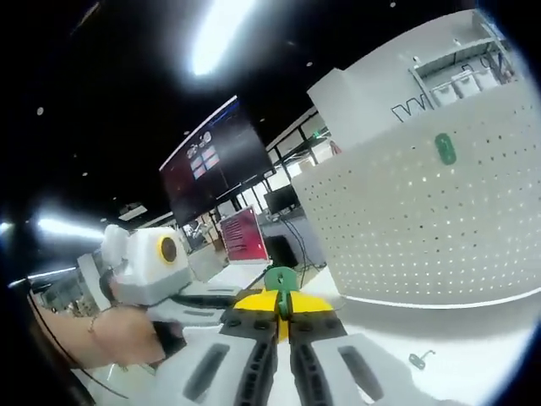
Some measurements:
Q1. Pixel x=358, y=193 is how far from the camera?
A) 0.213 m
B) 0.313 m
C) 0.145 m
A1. B)

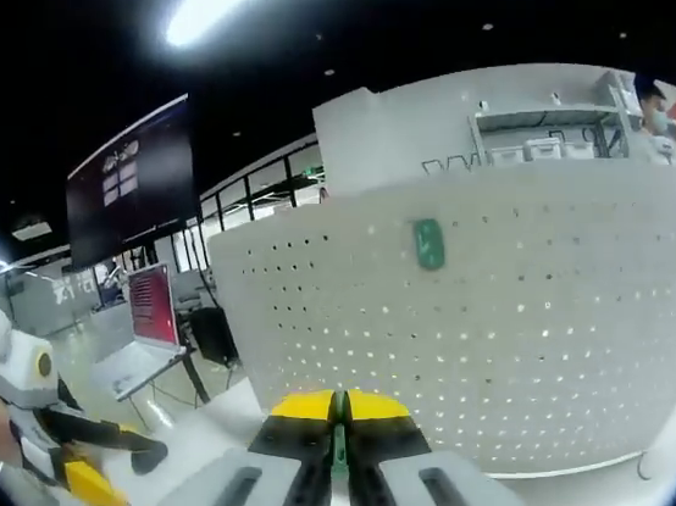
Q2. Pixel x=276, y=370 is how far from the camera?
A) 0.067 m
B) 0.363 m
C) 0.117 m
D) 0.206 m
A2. B)

